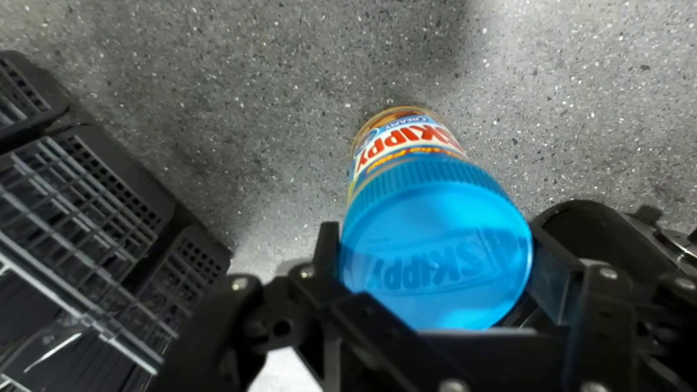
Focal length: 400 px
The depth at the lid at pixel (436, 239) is 5.8 inches.
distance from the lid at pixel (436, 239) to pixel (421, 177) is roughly 0.9 inches
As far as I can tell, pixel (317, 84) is 10.4 inches from the camera.
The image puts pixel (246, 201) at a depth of 12.0 inches.
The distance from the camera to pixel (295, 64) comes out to 10.2 inches.
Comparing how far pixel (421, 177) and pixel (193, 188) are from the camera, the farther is pixel (193, 188).
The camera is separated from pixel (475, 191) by 5.6 inches.
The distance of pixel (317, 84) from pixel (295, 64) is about 0.7 inches.
